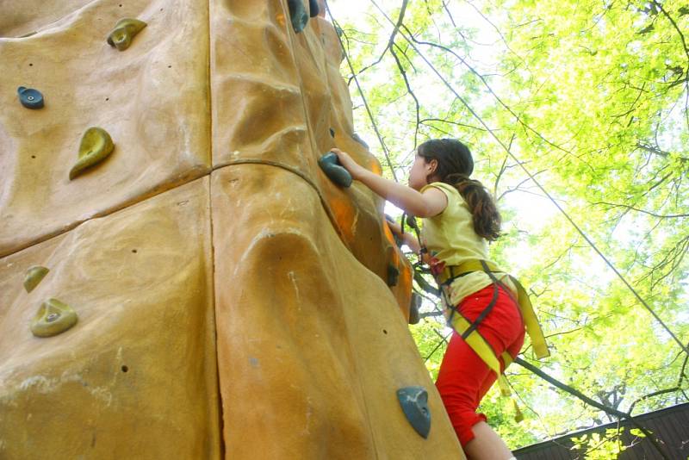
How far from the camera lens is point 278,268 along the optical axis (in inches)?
56.7

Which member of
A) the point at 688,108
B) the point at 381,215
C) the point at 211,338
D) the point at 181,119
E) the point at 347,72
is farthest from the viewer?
the point at 347,72

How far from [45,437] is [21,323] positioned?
402mm

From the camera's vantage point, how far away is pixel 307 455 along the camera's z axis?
121cm

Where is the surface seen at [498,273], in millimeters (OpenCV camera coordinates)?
(654, 185, 2502)

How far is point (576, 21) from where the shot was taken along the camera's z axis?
6.07 metres

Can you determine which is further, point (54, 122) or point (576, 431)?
point (576, 431)

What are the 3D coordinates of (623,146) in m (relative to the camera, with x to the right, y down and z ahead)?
(2.97, -0.88, 6.25)

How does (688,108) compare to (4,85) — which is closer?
(4,85)

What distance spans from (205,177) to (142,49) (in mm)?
842

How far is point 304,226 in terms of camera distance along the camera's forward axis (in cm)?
152

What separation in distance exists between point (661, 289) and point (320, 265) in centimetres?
680

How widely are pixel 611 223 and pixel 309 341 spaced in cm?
665

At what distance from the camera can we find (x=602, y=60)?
6078mm

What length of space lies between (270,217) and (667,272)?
6674 millimetres

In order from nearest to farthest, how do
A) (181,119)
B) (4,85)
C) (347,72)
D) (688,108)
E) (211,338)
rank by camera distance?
(211,338), (181,119), (4,85), (688,108), (347,72)

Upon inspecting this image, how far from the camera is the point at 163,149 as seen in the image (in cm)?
174

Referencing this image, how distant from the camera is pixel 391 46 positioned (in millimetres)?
4910

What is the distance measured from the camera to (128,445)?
1.14 m

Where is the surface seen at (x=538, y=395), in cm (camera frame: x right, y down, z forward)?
(407, 347, 1231)

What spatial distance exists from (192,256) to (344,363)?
18.3 inches

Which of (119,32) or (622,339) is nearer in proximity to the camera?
(119,32)

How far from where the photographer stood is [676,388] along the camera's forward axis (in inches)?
215
